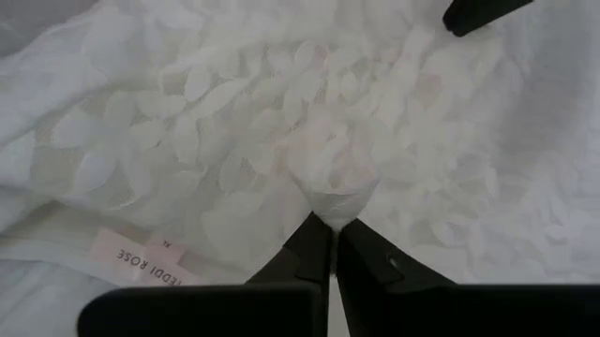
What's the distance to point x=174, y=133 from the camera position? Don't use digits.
Twelve centimetres.
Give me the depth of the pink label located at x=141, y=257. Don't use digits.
Twelve centimetres.
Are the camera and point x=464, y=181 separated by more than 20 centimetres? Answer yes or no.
No.
